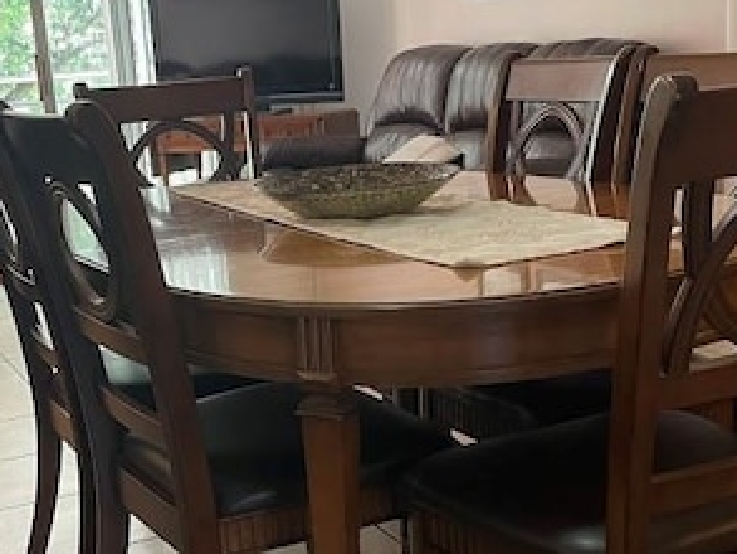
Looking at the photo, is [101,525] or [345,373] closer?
[345,373]

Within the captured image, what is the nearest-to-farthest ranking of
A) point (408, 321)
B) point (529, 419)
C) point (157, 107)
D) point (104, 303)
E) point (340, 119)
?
point (408, 321) → point (104, 303) → point (529, 419) → point (157, 107) → point (340, 119)

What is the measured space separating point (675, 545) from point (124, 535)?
0.93 meters

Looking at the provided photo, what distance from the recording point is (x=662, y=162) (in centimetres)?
116

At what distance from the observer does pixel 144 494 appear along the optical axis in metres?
1.77

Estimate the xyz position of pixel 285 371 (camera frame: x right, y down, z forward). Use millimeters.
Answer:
(-105, 120, 1495)

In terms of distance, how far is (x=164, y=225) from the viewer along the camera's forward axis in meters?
2.17

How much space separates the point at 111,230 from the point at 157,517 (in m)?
0.47

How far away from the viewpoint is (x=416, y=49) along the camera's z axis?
5955 millimetres

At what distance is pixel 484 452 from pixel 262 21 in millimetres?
5085

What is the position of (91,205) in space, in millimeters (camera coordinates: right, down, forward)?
(-378, -97, 1619)

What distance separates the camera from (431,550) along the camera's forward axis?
1650 mm

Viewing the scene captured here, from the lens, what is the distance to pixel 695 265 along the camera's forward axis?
1261mm

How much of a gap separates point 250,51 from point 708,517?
539 centimetres

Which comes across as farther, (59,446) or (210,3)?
(210,3)

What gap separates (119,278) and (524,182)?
1.11 meters

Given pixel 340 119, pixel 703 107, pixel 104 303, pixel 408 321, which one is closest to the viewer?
pixel 703 107

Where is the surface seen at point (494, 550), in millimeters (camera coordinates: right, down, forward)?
(160, 348, 1504)

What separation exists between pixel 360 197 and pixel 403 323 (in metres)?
0.59

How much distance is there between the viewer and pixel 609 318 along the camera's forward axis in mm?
1463

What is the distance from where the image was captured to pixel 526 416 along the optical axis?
2094 millimetres

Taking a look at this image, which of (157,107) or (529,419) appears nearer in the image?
(529,419)

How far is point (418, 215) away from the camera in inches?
80.8
